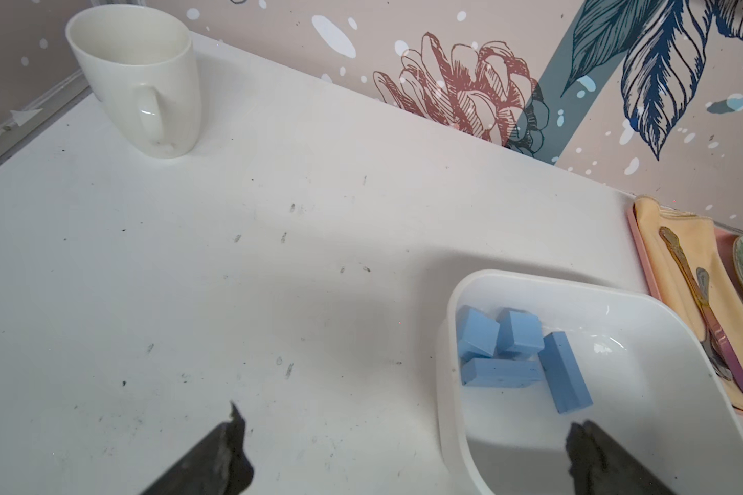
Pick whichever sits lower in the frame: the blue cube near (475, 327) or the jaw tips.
In the frame, the jaw tips appear lower than the blue cube near (475, 327).

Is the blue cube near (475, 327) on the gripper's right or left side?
Easy: right.

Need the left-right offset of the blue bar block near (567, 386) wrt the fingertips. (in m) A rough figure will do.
Approximately 0.14 m to the right.

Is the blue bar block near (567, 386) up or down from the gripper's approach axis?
Move the gripper down.

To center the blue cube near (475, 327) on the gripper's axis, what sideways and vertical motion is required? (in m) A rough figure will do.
Shift 0.06 m to the right and 0.11 m down.

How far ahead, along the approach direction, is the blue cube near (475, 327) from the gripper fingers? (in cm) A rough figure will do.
Close to 17 cm.

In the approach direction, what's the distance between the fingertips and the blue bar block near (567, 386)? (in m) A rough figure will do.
About 0.15 m along the axis.

